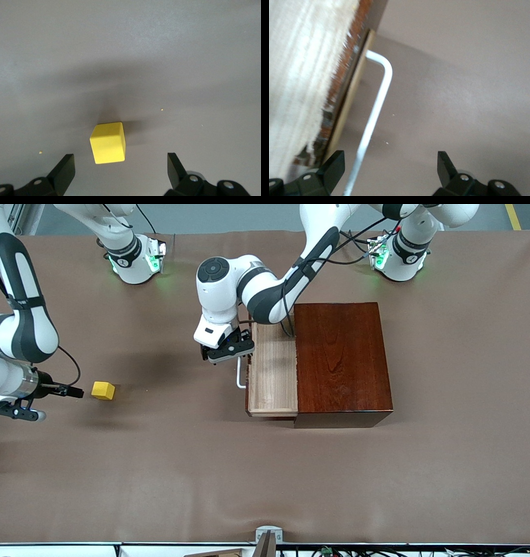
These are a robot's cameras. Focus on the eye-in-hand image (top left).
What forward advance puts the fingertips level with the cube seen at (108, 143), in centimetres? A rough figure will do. 8 centimetres
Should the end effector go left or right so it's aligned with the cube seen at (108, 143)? left
